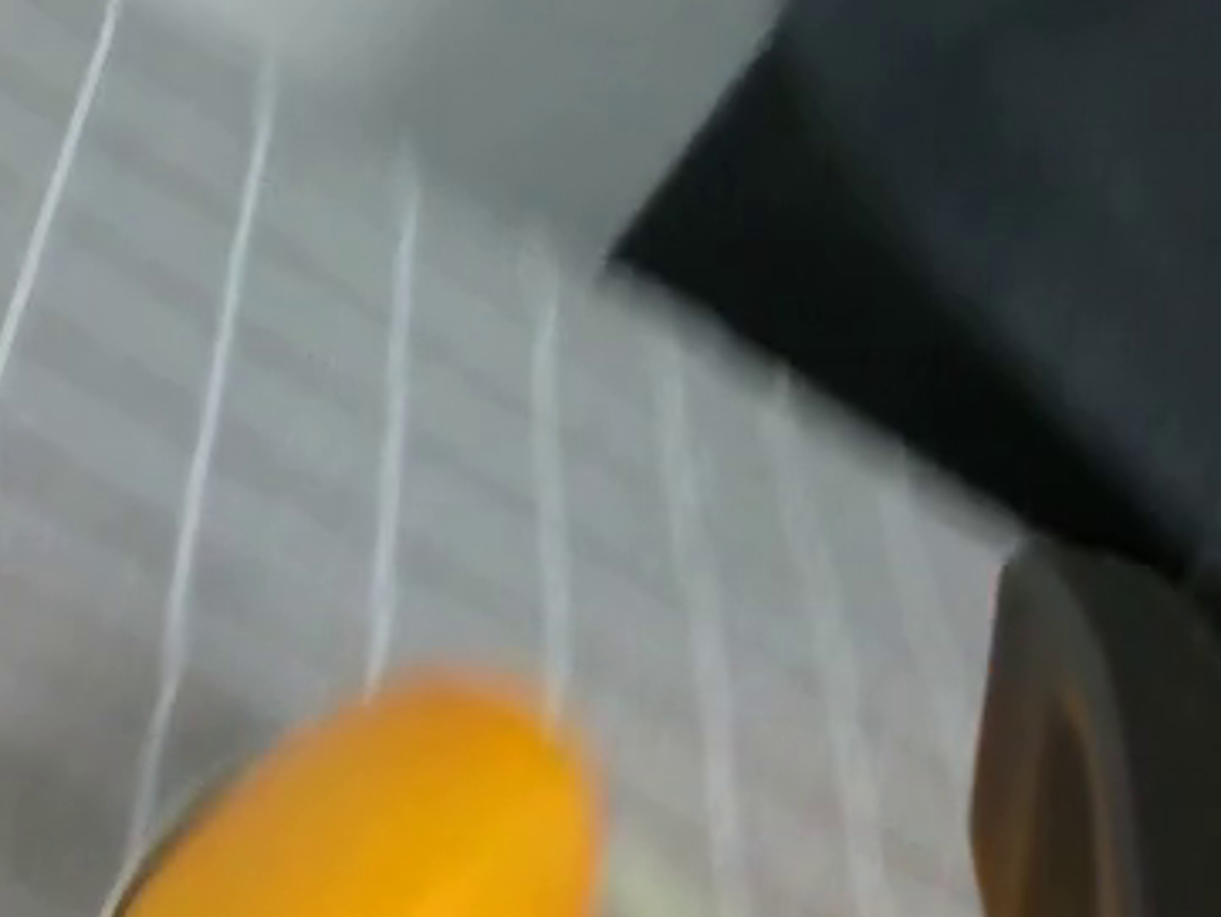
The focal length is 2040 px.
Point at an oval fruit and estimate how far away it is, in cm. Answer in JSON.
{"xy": [363, 895], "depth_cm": 29.5}
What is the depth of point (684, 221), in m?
0.724
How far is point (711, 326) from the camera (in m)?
0.724
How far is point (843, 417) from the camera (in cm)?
70.1
